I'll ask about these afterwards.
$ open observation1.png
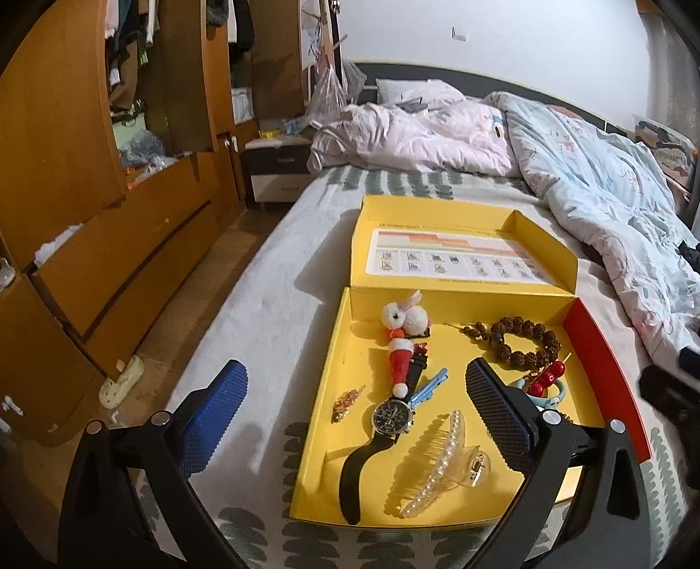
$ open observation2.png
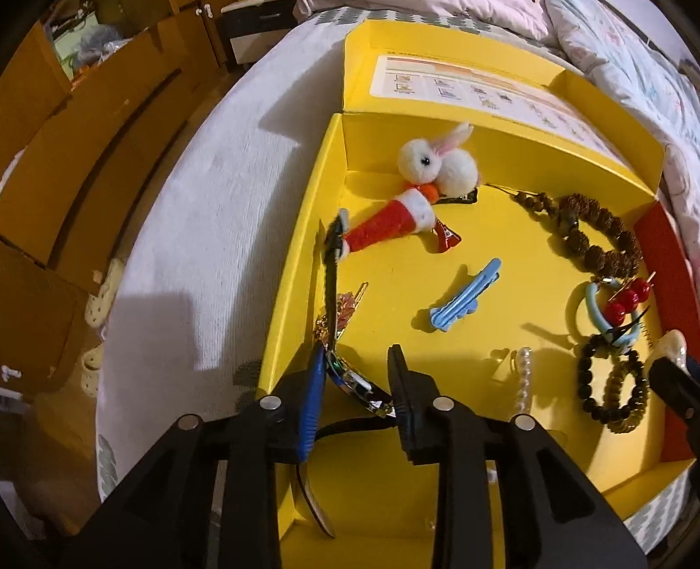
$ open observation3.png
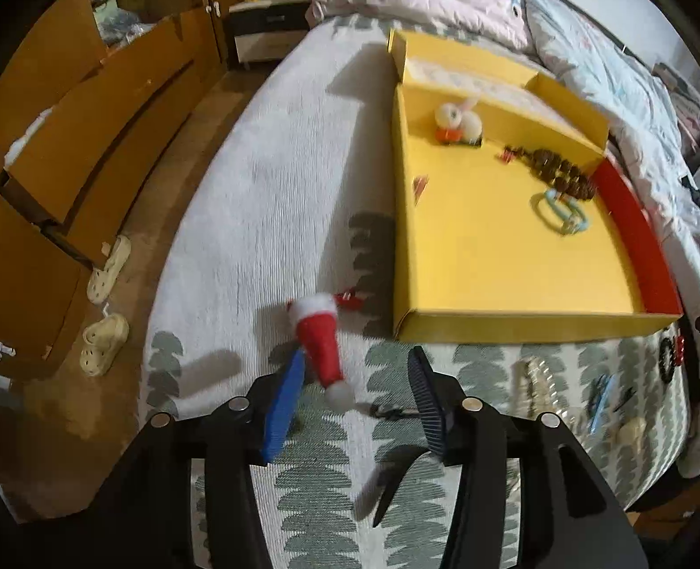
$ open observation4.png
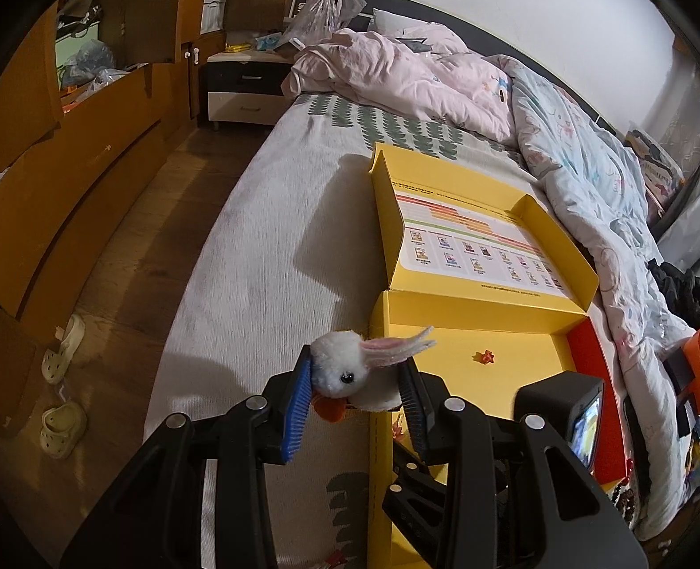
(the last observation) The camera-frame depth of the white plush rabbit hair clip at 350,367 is 0.106 m.
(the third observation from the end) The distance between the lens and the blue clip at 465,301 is 0.143 m.
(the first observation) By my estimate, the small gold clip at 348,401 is 0.253 m from the camera.
